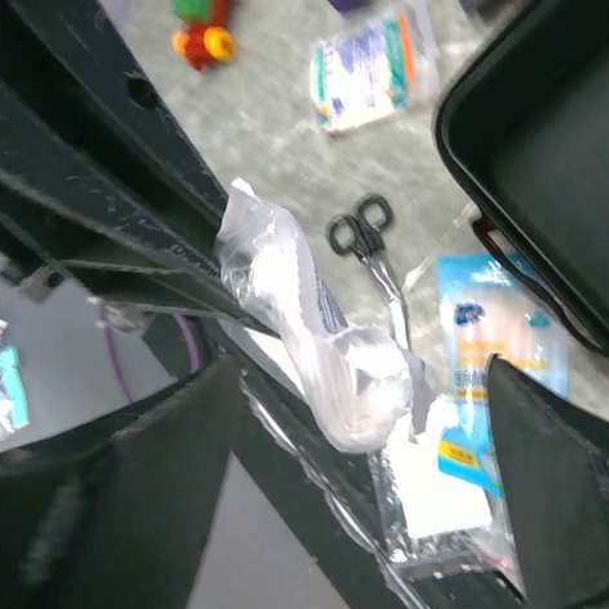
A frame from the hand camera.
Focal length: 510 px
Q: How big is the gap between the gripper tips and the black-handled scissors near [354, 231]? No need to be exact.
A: 29 centimetres.
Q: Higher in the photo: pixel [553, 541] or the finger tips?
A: The finger tips.
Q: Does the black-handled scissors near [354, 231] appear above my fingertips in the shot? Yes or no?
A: Yes.
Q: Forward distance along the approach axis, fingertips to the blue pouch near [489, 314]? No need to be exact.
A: 15 centimetres.
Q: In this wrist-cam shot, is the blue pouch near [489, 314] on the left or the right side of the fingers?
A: Right.
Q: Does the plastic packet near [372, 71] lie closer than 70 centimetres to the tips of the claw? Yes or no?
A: Yes.
